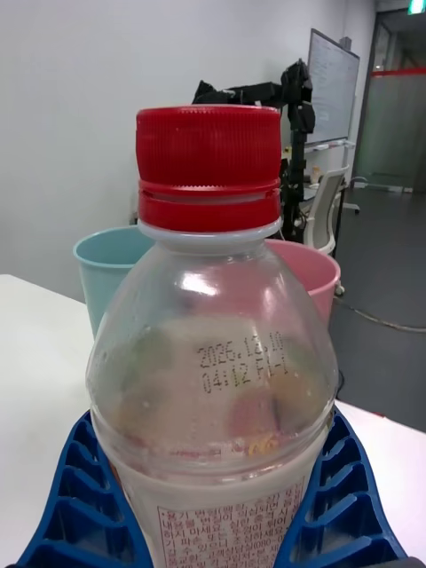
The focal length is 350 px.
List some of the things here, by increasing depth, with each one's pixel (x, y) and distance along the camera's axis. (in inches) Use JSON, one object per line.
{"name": "pink plastic cup", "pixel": [319, 274], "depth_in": 15.8}
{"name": "light blue plastic cup", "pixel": [105, 258], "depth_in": 19.9}
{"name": "white office chair", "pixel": [318, 233], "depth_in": 90.1}
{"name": "whiteboard", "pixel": [334, 70], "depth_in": 134.1}

